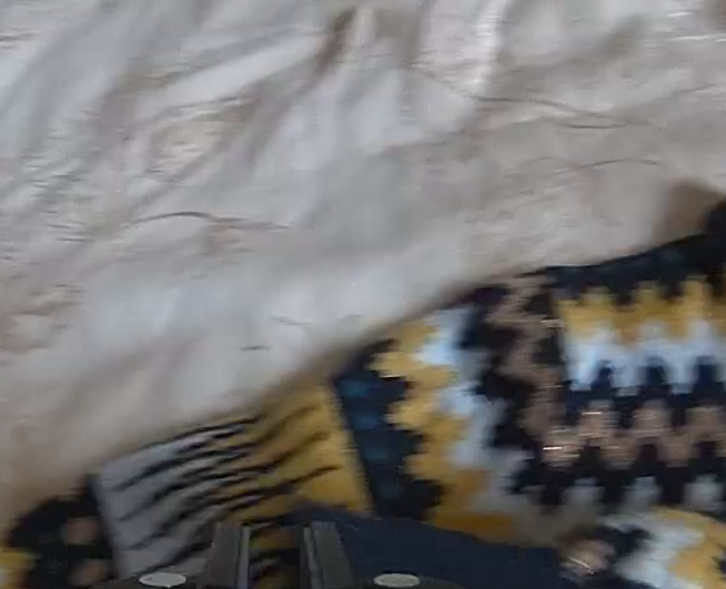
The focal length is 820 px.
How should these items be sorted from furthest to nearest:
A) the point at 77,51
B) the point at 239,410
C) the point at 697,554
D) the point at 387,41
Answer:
1. the point at 77,51
2. the point at 387,41
3. the point at 239,410
4. the point at 697,554

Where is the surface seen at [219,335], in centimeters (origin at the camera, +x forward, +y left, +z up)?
(30.5, 5.3, -1.5)

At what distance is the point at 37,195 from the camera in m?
0.40

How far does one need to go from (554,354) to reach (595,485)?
0.04 m

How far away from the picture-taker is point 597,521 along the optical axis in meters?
0.21

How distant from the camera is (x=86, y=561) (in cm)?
25.2

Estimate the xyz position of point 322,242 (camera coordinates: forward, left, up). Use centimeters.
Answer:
(31.6, 1.5, 2.0)

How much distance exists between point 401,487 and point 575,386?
0.06m

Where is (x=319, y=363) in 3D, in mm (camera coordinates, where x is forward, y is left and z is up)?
(280, 15, -23)

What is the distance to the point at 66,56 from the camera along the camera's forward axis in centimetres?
48.2

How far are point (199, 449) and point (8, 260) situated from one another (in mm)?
177

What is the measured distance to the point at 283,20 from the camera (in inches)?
16.67

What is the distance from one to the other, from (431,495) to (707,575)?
0.08 m

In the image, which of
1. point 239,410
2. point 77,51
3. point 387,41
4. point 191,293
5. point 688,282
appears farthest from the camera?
point 77,51

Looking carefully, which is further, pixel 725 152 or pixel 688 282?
pixel 725 152

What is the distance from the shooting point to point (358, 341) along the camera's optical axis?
0.923 feet

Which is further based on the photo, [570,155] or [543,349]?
[570,155]

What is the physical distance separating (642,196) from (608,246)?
2.7 centimetres

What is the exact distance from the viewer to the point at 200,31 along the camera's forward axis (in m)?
0.45

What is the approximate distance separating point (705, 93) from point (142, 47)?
31.1cm

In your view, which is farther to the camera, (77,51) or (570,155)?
(77,51)

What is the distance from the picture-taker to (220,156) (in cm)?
36.9

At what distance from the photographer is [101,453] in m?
0.29
